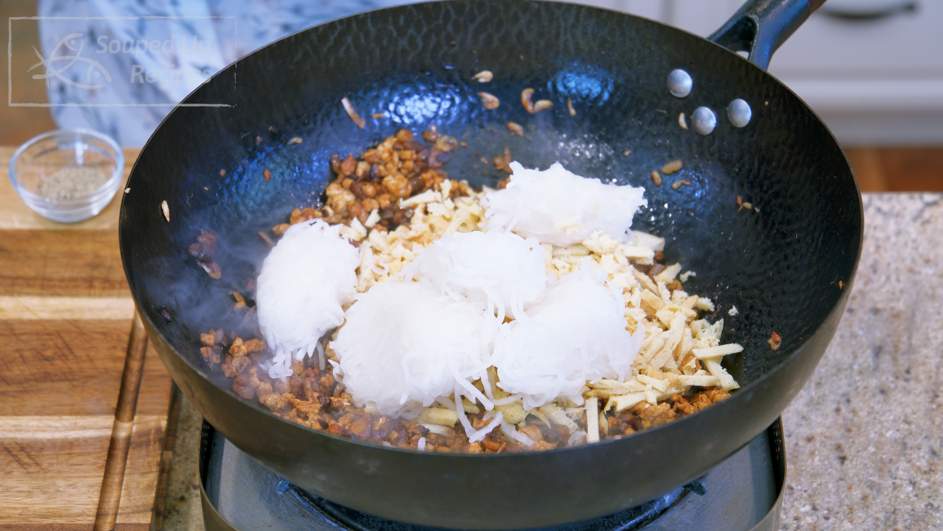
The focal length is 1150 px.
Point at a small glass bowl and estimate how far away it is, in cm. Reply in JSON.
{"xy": [67, 173], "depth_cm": 65.8}
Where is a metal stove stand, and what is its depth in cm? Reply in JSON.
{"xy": [676, 509], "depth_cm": 50.9}
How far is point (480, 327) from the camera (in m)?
0.527
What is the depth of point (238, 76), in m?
0.575
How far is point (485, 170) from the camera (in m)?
0.640
